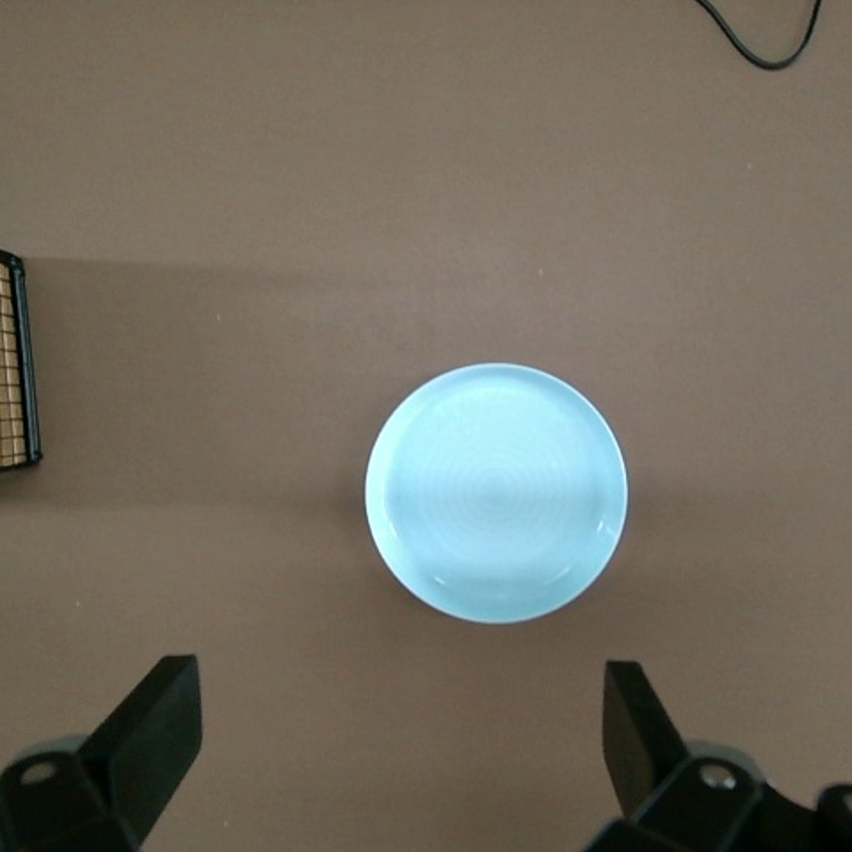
The breadth of the plate is about 18 cm.
